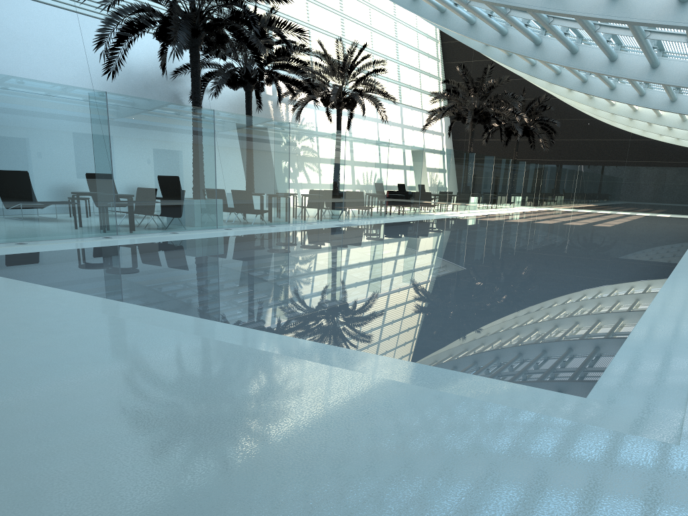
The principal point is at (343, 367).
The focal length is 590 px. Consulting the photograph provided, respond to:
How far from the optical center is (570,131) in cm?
3724

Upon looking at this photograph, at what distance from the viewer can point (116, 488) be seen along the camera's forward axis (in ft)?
7.92

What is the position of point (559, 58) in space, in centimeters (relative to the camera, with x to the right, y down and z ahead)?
(541, -776, 1472)

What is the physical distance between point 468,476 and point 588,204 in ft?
126

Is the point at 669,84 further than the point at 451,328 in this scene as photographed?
Yes

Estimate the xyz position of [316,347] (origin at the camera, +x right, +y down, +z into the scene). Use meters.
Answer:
(-0.22, -0.15, 4.66)

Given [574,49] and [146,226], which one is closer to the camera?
[146,226]

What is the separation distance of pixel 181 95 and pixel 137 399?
20.5 meters

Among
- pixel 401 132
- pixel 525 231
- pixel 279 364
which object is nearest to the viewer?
pixel 279 364

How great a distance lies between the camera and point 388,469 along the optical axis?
266cm

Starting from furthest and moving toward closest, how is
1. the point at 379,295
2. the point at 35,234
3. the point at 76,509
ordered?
the point at 35,234
the point at 379,295
the point at 76,509

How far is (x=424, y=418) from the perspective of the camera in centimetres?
325

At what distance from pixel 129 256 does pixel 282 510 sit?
798 centimetres

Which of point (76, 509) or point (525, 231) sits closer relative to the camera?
point (76, 509)

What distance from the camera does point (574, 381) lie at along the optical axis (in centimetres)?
412

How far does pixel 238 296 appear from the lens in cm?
655

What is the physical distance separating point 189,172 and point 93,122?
2.49m

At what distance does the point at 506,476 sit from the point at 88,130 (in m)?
10.9

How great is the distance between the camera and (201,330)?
5.01 metres

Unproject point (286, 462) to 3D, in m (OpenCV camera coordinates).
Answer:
(-0.26, 0.44, 2.69)

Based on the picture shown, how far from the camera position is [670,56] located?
13598 millimetres

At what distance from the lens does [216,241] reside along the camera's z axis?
11873 mm

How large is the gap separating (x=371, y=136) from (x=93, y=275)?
548 inches
